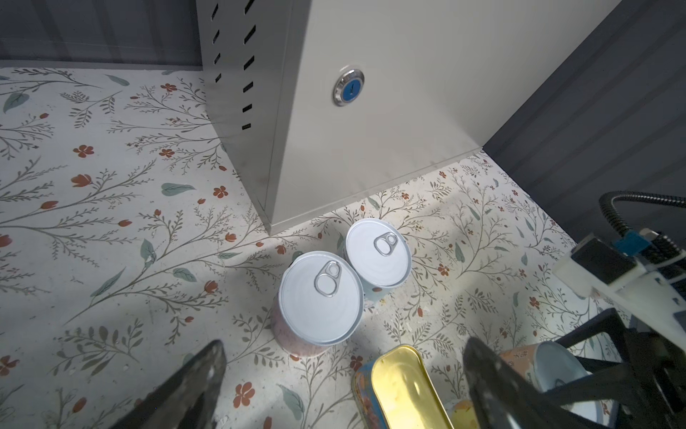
Q: what depth is the pink can at x=321, y=297 at
A: 20.4 cm
Q: Who's closer to the camera, the gold-topped tin at x=404, y=386 or the spot at pixel x=566, y=194?
A: the gold-topped tin at x=404, y=386
Q: How far does the camera sit from the spot at pixel x=284, y=42?
A: 14.9 cm
Q: Depth-wise, the spot at pixel x=193, y=133 or the spot at pixel x=337, y=273: which comes first?
A: the spot at pixel x=337, y=273
Q: Estimate how far from the lens the spot at pixel x=508, y=226 is.
A: 46.2 cm
Q: Is the spot at pixel x=78, y=280 more than 10 cm from where the picture was taken?
A: yes
Q: How far away does the spot at pixel x=320, y=53 sit from the point where this was shot?
A: 14.7 cm
Q: how far the gold-topped tin at x=404, y=386 from the pink can at x=321, y=297
A: 9.8 cm
